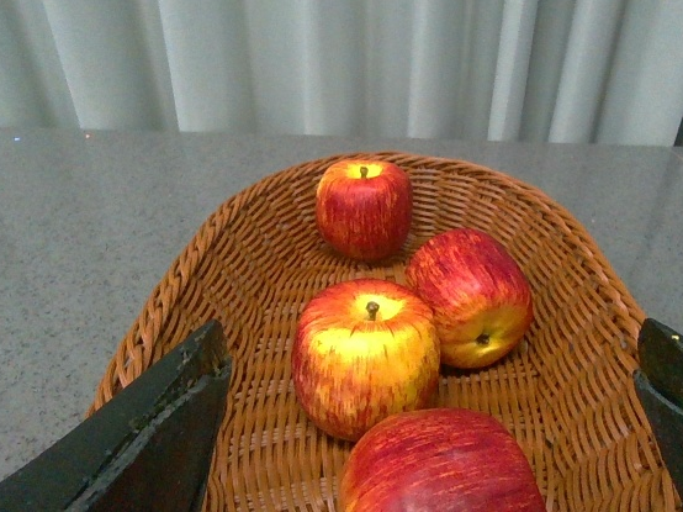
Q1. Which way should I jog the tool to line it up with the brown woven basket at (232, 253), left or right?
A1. My answer: left.

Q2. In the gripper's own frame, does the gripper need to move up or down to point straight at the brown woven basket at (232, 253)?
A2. You'd move down.

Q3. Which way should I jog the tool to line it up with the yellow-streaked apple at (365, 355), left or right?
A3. My answer: left.

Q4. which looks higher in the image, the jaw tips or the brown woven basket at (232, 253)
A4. The brown woven basket at (232, 253) is higher in the image.

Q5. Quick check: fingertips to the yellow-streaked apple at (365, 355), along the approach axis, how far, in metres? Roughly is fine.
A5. The yellow-streaked apple at (365, 355) is 0.07 m ahead.

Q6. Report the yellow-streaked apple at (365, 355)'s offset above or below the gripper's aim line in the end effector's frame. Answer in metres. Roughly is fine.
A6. Shift 0.08 m down.

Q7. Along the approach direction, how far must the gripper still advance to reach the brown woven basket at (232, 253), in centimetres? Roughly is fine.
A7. About 18 cm along the axis.

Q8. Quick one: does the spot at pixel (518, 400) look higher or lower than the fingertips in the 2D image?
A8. In the 2D image, the spot at pixel (518, 400) appears lower than the fingertips.

